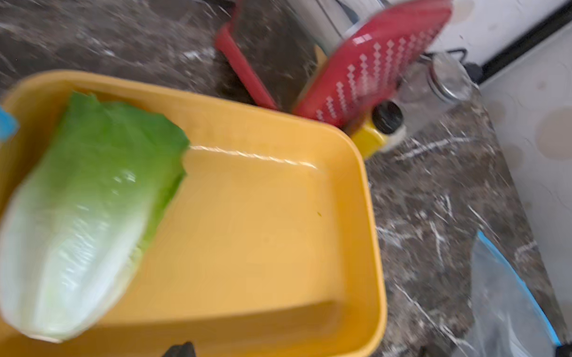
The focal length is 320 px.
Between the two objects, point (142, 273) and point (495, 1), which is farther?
point (495, 1)

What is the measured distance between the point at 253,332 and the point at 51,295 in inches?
7.35

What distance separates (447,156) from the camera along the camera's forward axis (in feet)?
1.940

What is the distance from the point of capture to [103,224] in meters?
0.241

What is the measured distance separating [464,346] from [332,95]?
15.55 inches

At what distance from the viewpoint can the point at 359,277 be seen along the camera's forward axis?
367mm

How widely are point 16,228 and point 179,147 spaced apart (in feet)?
0.419

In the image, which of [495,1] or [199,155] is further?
[495,1]

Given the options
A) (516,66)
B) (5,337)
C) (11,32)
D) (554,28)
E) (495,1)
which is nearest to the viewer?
(5,337)

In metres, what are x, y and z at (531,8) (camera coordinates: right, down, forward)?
(0.508, -0.328, 0.626)

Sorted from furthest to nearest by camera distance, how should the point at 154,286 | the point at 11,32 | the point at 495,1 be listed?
the point at 495,1, the point at 11,32, the point at 154,286

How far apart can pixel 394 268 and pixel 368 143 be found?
174 millimetres

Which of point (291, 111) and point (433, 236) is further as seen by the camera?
point (433, 236)

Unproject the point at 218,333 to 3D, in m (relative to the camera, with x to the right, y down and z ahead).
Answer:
(-0.068, 0.147, 0.322)

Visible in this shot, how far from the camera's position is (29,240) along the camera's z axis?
0.748 feet

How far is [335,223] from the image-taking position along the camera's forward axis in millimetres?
415

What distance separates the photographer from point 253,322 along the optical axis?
13.36 inches

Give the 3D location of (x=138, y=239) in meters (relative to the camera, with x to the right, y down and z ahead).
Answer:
(-0.116, 0.046, 0.257)

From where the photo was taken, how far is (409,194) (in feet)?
1.680

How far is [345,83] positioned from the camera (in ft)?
1.153

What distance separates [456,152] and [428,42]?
272mm

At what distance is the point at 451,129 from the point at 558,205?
0.282 metres

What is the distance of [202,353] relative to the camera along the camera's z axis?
0.308 metres
